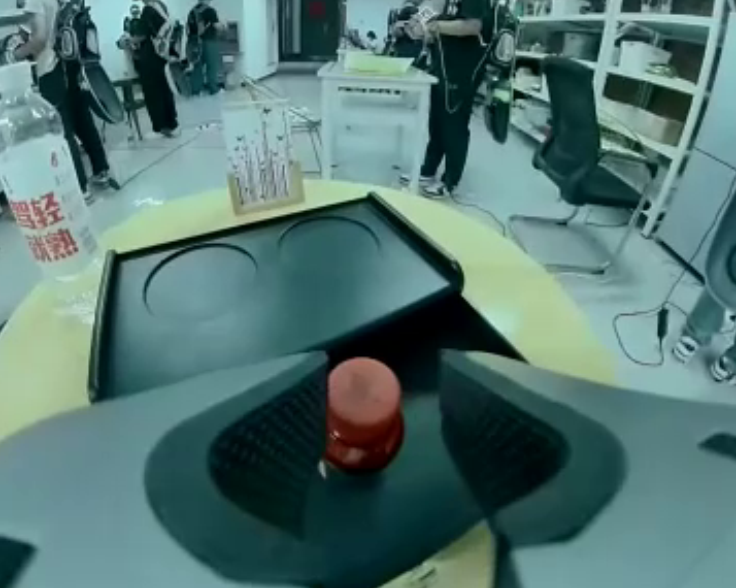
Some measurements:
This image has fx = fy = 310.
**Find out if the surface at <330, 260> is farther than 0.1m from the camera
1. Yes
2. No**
1

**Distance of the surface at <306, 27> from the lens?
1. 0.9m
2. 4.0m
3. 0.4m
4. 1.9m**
2

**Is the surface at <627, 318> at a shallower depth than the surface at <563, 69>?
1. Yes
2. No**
2

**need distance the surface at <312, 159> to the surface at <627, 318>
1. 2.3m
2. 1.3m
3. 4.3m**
1

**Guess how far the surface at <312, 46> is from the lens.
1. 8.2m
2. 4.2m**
2

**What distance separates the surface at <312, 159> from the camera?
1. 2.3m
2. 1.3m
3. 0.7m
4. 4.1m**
1

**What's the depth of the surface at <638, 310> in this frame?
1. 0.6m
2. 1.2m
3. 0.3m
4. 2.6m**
2

